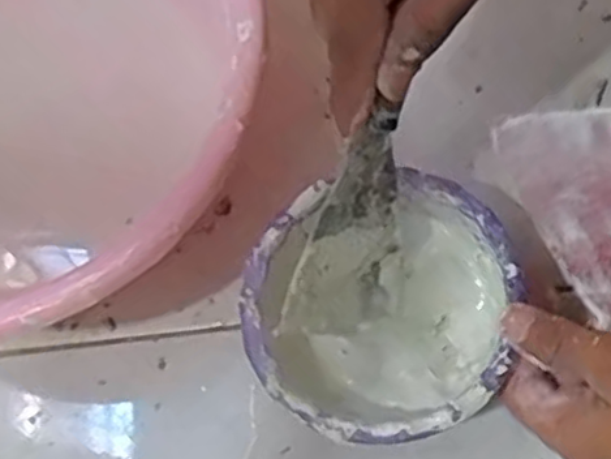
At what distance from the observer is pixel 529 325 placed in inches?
13.40

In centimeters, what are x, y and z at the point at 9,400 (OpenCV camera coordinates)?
(-14.5, 9.0, 45.7)

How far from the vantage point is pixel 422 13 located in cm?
31.7

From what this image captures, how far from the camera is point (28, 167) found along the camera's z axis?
517 millimetres

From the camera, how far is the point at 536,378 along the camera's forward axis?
0.355 m

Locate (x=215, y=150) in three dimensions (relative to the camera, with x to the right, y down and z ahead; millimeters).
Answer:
(-35, -33, 390)

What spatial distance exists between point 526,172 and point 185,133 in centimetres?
25.5

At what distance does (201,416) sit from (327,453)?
0.069m

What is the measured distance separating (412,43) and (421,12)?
0.038 ft

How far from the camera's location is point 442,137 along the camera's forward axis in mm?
454

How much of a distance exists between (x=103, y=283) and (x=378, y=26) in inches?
6.38

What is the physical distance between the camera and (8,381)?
18.10 inches

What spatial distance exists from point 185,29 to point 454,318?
0.234 metres

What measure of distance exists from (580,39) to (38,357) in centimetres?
33.9

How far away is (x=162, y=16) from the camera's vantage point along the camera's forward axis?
522 millimetres

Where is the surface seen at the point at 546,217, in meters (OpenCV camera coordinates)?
(0.100, -0.006, 0.330)

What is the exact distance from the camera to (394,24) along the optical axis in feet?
1.052

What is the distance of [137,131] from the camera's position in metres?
0.530
